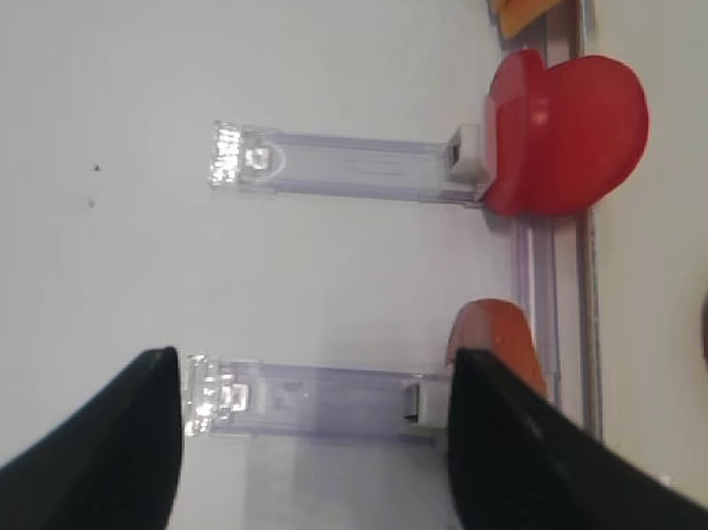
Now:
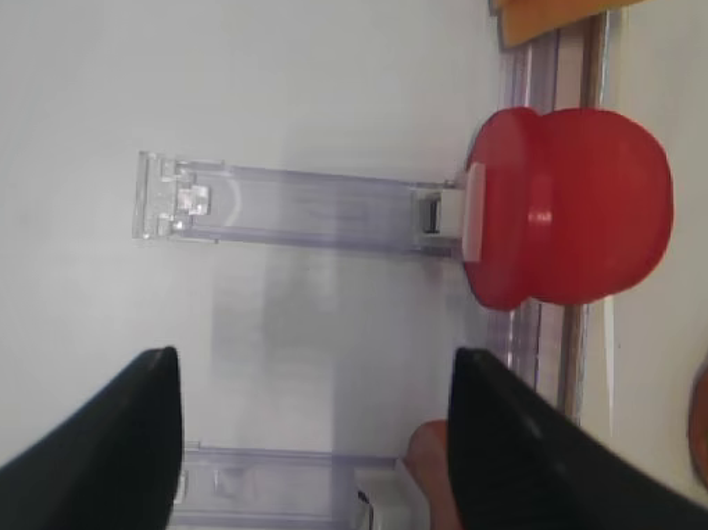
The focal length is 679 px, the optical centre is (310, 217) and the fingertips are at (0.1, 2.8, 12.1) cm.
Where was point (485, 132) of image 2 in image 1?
[496, 77]
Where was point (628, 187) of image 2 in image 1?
[611, 103]
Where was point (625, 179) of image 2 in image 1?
[608, 98]
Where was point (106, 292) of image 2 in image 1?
[184, 232]
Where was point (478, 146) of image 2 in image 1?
[491, 90]
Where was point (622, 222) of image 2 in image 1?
[608, 130]
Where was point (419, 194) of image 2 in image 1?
[443, 148]
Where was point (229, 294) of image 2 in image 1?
[287, 236]
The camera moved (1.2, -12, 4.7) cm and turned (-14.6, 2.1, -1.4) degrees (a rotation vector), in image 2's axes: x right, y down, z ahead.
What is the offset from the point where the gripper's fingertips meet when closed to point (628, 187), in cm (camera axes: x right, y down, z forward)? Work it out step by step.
Same point in image 1: (611, 103)
Lens distortion: small
Corrected for the turn = (611, 103) rotated by (14.6, -2.1, 1.4) degrees = (609, -76)
Disparity in y = -76 - 187 = -263 px
Pixels from centre = -76 - 217 = -293 px
Depth = (focal length * move down - pixels from centre * move ahead) / disparity = (679 * (-12) - (-293) * 4.7) / (-263) = (-8148 - (-1377.1)) / (-263) = -6770.9 / (-263) = 25.7 cm
Right of the camera = (x - centre x) * depth / focal length = (628 - 310) * 25.7 / 679 = 12.0 cm
Down from the camera = (y - centre y) * depth / focal length = (187 - 217) * 25.7 / 679 = -1.1 cm
Offset = (right, down, depth) - fingertips = (12.0, -1.1, 25.7) - (0.1, 2.8, 12.1) = (11.9, -3.9, 13.6) cm
Between the fingers? no
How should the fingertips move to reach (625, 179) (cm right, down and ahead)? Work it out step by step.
Same point in image 1: (608, 98)
Lens distortion: small
Corrected for the turn = (608, 98) rotated by (14.6, -2.1, 1.4) degrees = (606, -82)
Disparity in y = -82 - 179 = -261 px
Pixels from centre = -82 - 217 = -299 px
Depth = (focal length * move down - pixels from centre * move ahead) / disparity = (679 * (-12) - (-299) * 4.7) / (-261) = (-8148 - (-1405.3)) / (-261) = -6742.7 / (-261) = 25.8 cm
Right of the camera ≈ 11.8 cm
Down from the camera ≈ -1.4 cm
Offset = (right, down, depth) - fingertips = (11.8, -1.4, 25.8) - (0.1, 2.8, 12.1) = (11.7, -4.2, 13.7) cm
Between the fingers? no
